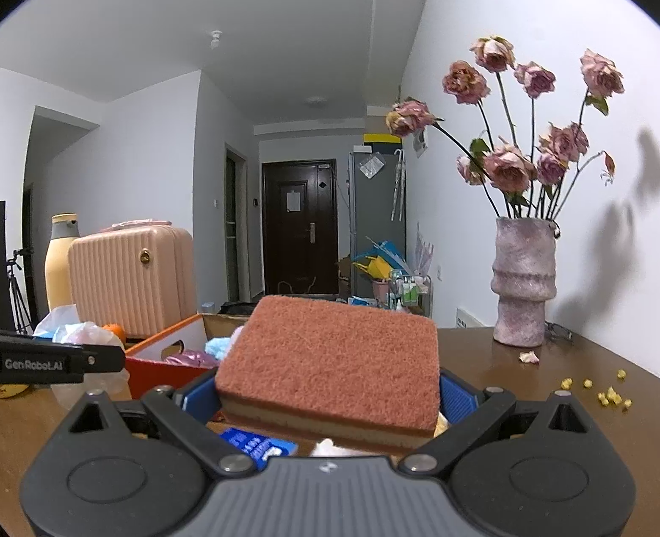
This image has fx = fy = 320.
- Which is closer to where the photo was taken from, the point at (467, 128) or the point at (187, 140)?
- the point at (467, 128)
- Between the point at (135, 94) and the point at (467, 128), how far is it in feet? Roughly is fine.
- approx. 11 feet
- the point at (232, 386) vs the point at (135, 94), which is further away
- the point at (135, 94)
- How far does the camera sit from the point at (291, 141) in feet? Roughly is fine.
- approx. 15 feet
- How big is the depth gap between the point at (251, 219) and the point at (539, 179) in feet? Roughly is fine.
- approx. 13 feet
